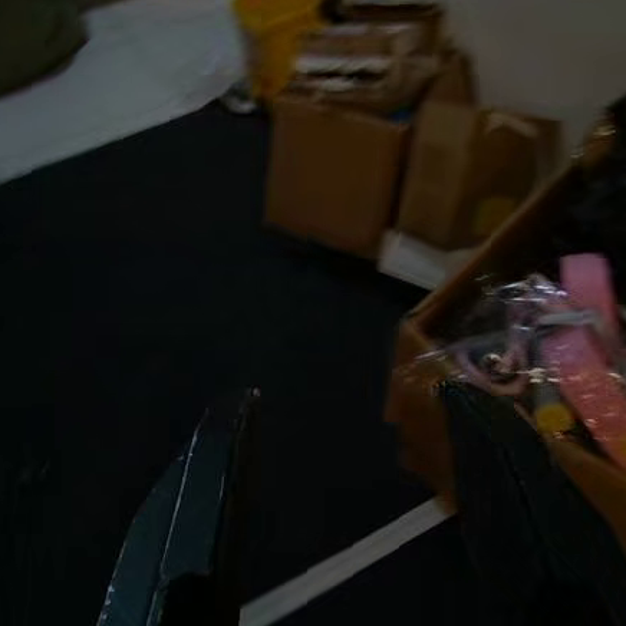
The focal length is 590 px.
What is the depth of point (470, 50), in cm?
108.5
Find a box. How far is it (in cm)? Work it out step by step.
Position in the image: (477, 158)
Opposite edges: (424, 240), (501, 111)
Size in pixels = sqrt((501 - 424)^2 + (240 - 111)^2) = 150 px
Real size: about 23.1 cm
Depth = focal length * real size / size in pixels = 590 * 23.1 / 150 = 90.9 cm
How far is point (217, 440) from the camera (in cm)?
8.8
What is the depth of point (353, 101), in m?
1.008
